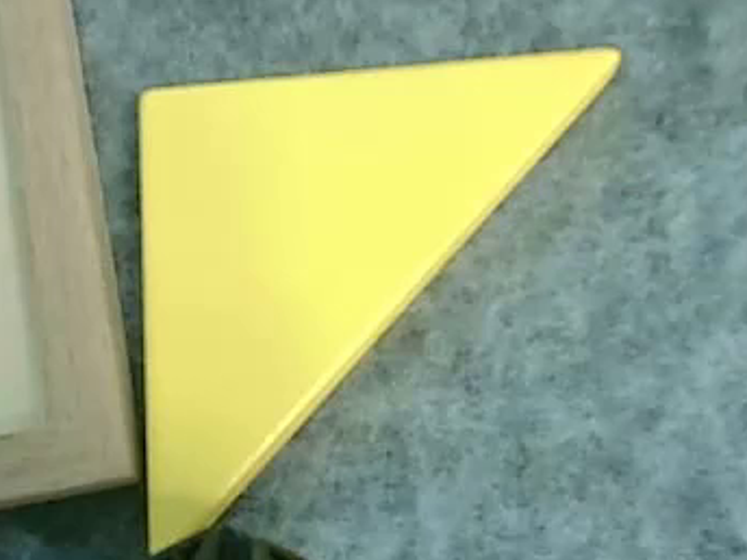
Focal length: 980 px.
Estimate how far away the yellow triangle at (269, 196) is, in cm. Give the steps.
Actual size ≈ 4.8 cm
Edges: (153, 92), (399, 313)
Size in pixels = sqrt((399 - 153)^2 + (313 - 92)^2) = 331 px
Distance from the camera = focal length * actual size / size in pixels = 980 * 4.8 / 331 = 14.2 cm
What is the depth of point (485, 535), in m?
0.133
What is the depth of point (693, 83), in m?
0.140
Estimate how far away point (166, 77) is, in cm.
14.7
